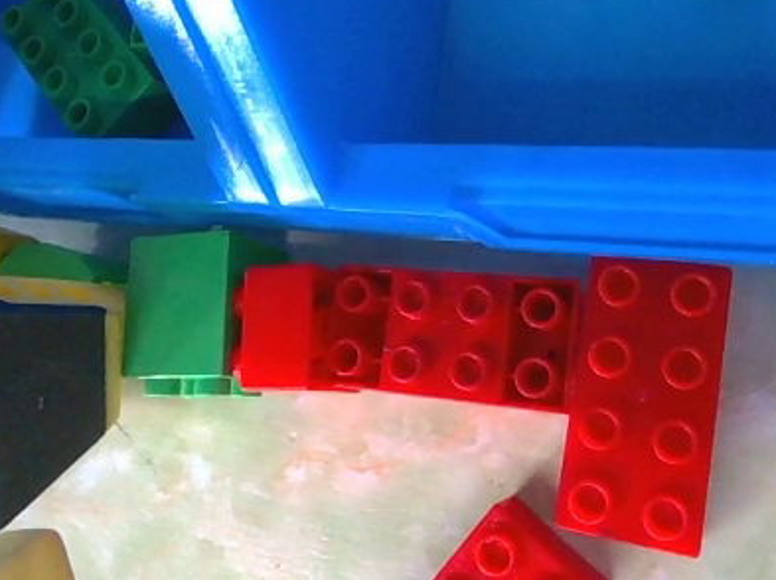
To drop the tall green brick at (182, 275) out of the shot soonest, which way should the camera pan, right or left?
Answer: right
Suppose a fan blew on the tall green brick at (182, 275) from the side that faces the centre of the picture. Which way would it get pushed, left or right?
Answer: left
